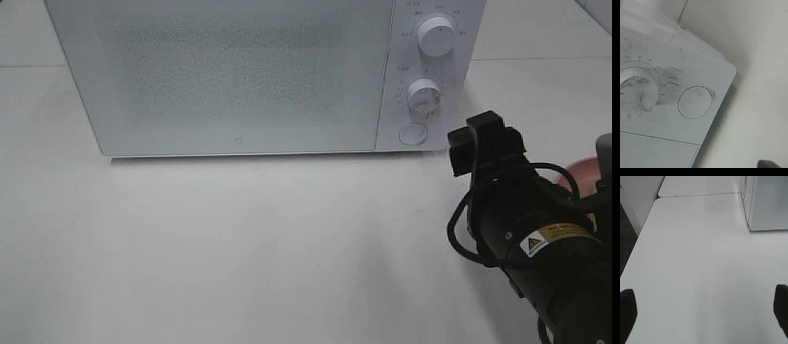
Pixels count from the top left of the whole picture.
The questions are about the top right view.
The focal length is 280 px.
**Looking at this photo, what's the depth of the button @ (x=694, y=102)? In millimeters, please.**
272

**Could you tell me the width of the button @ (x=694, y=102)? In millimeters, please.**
34

